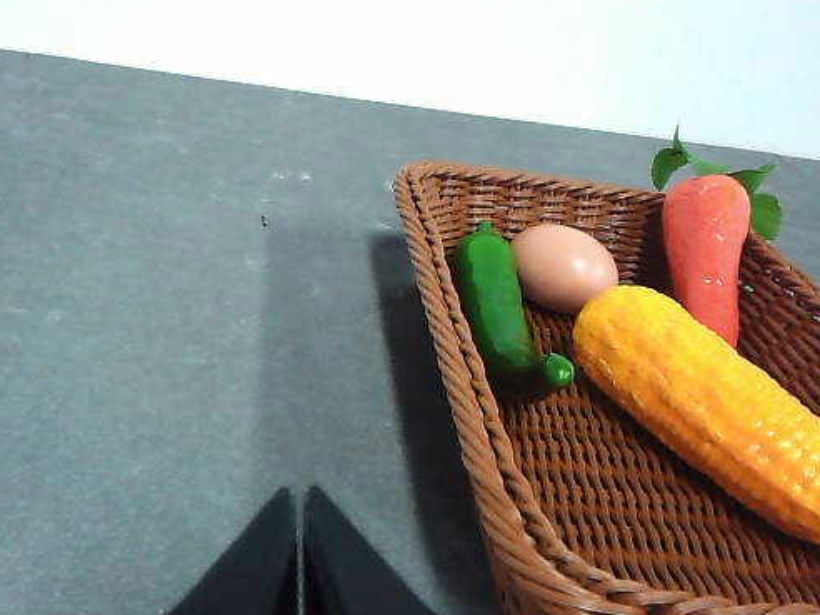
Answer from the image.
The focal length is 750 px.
Input: If the screen darkens row by row starting at the bottom, which of the corn or the red-orange carrot goes dark first?
Output: the corn
Input: Which of the corn or the red-orange carrot would a wiper moving upward from the image's bottom border reach sooner?
Output: the corn
Input: Suppose a coordinate system puts the green pepper near x=492, y=305 at a higher x than the red-orange carrot. Toward which image side, right or left, does x increase?
Output: left
Input: A tool is carried from the green pepper near x=492, y=305 straight over to the corn. Does it head right or left in the picture?
Output: right
Input: In a 1x2 grid whose cells are indexed by increasing x, which cell contains the red-orange carrot, column 1 or column 0?
Output: column 1
Input: Hooking the corn and towing it leftward across the picture would take it which way, toward the centre or away from the centre?
Output: toward the centre
